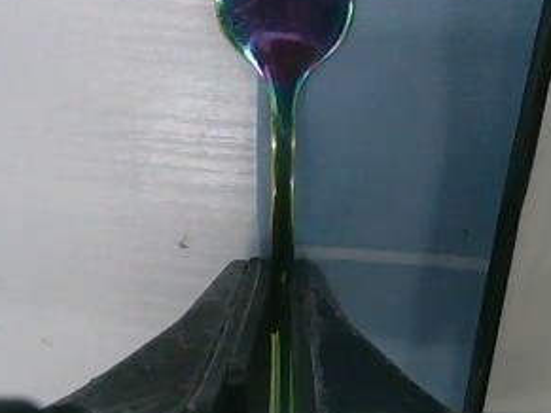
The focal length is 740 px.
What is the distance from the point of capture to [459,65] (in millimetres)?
129

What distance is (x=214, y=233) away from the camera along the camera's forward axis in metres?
0.153

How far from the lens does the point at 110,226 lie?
15.7 centimetres

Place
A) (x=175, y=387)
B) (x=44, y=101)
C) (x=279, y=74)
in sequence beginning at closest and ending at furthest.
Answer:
(x=175, y=387) < (x=279, y=74) < (x=44, y=101)

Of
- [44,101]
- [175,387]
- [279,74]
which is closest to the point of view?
[175,387]

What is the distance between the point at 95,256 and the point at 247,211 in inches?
1.43

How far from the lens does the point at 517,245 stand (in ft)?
0.455

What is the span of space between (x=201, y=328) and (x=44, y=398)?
0.095m

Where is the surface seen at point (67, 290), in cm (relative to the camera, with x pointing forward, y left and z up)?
(16.7, 4.6, -1.9)

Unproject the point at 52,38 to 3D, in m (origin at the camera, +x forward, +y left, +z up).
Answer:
(0.141, 0.042, 0.032)

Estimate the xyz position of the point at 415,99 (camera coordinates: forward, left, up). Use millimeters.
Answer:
(133, -25, 19)

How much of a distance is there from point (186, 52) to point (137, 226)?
1.55 inches

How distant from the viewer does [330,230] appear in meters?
0.147

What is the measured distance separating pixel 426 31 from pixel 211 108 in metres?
0.043

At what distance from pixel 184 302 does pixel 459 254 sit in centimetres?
5.9

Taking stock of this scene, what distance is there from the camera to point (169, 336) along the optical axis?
0.332ft

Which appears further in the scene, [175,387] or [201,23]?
[201,23]

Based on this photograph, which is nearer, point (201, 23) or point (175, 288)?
point (201, 23)

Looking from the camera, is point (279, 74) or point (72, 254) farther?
point (72, 254)

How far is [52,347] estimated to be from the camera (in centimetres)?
17.4

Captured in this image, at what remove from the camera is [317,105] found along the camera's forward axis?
0.447 ft

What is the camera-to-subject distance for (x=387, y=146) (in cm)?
13.8

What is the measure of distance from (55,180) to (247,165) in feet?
0.135
